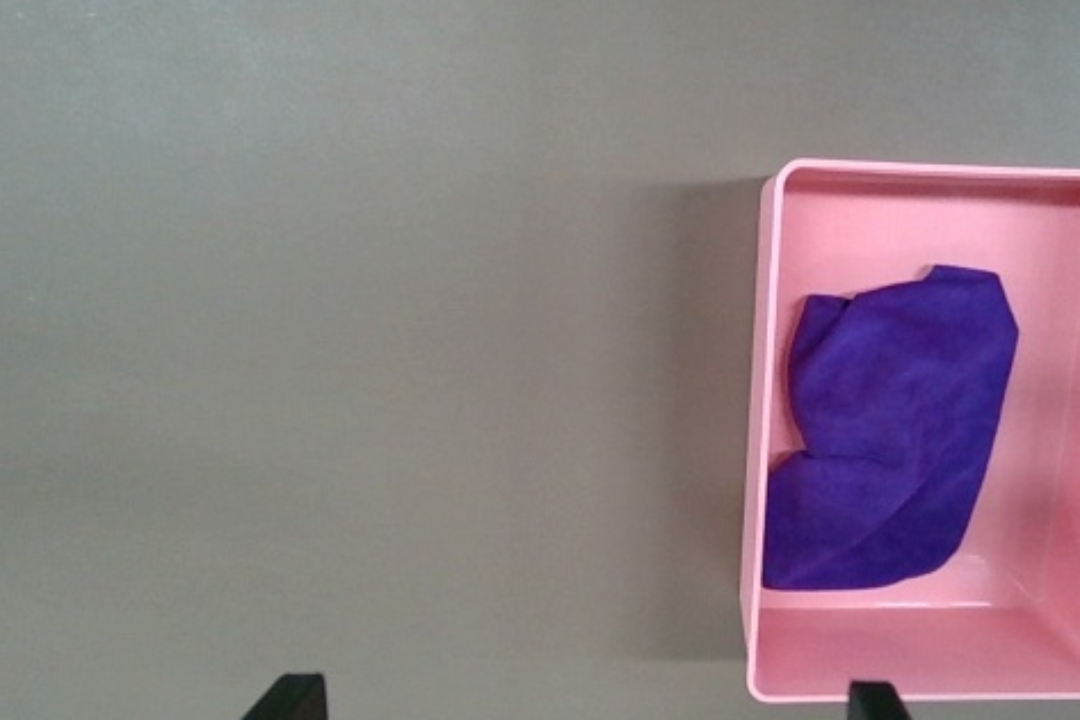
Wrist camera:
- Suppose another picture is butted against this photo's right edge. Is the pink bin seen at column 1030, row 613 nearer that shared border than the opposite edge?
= yes
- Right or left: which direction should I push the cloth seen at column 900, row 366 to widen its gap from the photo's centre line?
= right
